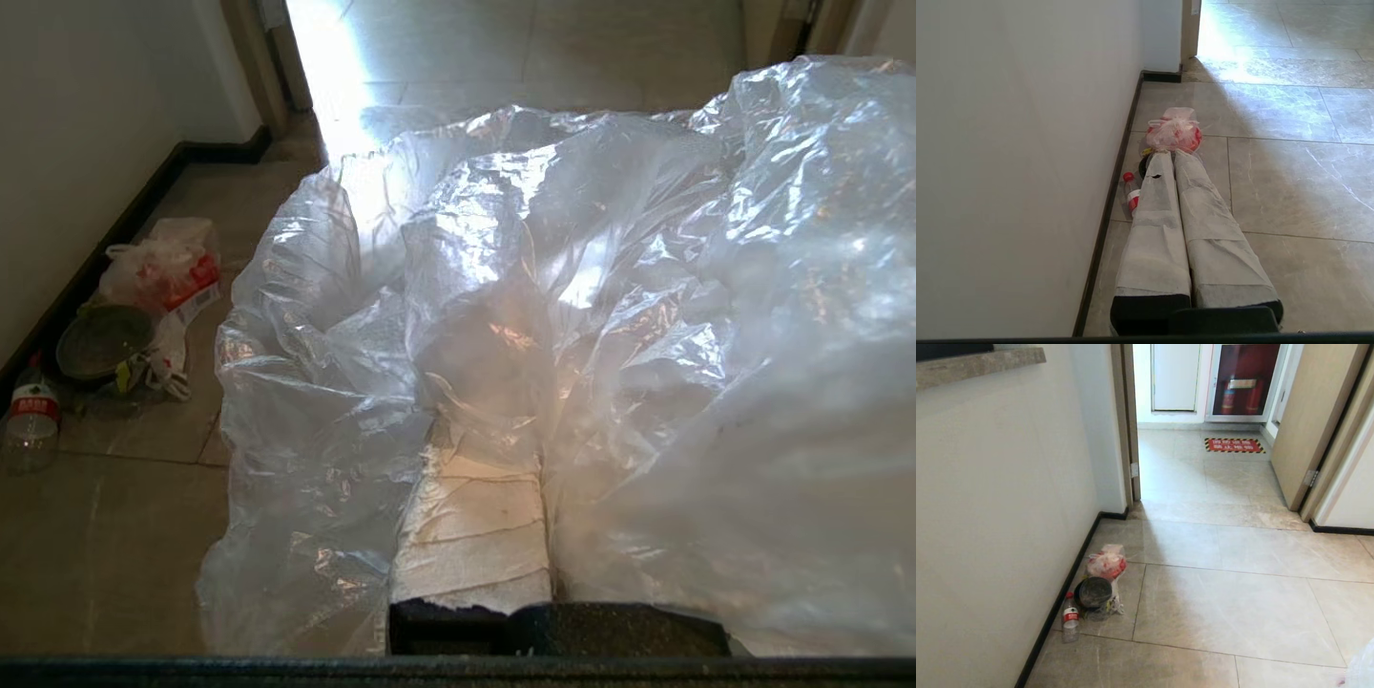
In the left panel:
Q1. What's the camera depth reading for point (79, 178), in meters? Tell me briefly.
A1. I'd estimate 1.141 m.

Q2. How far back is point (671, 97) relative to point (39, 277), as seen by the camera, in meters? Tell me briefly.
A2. 0.403 m, approximately.

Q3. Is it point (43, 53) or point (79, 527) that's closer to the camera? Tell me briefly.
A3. Point (79, 527) is closer to the camera.

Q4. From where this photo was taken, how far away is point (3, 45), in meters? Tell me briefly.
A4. I'd say 0.973 m.

